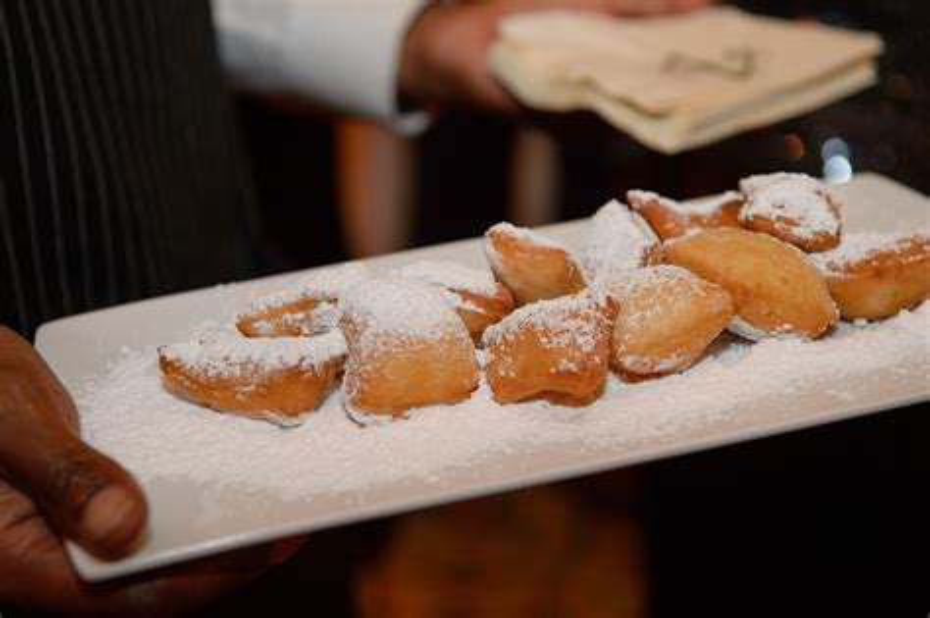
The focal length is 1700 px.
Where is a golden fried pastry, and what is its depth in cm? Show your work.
Pixel: (256, 373)
Endpoints: (161, 373), (340, 369)
Span in pixels = sqrt((340 - 161)**2 + (373 - 369)**2) = 179 px
Physical span ~ 6.3 cm
Depth = focal length * physical span / span in pixels = 1700 * 6.3 / 179 = 59.8 cm
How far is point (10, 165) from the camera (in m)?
0.79
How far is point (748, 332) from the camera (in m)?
0.63
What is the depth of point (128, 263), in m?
0.86
